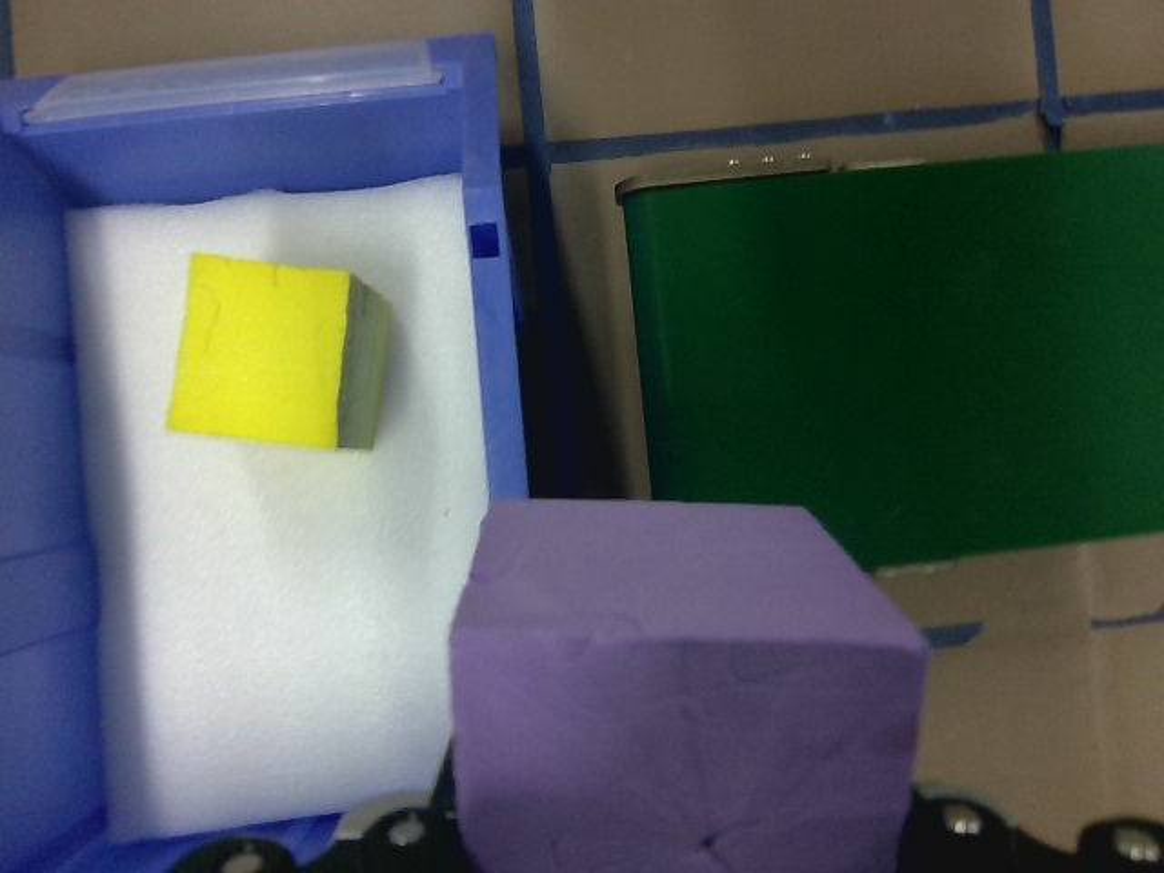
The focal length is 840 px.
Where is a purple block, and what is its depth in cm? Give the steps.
Pixel: (688, 682)
Edge pixels: (453, 686), (923, 686)
Span in pixels = 923 - 453 = 470 px
Physical span ≈ 5.6 cm
Depth = focal length × physical span / span in pixels = 840 × 5.6 / 470 = 10.0 cm
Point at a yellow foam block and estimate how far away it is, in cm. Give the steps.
Pixel: (284, 344)
Edge pixels: (181, 341), (385, 365)
Span in pixels = √((385 - 181)² + (365 - 341)²) = 205 px
Physical span ≈ 7.7 cm
Depth = focal length × physical span / span in pixels = 840 × 7.7 / 205 = 31.6 cm
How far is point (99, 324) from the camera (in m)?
0.351
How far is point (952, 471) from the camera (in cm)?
31.7
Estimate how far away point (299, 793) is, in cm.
34.5
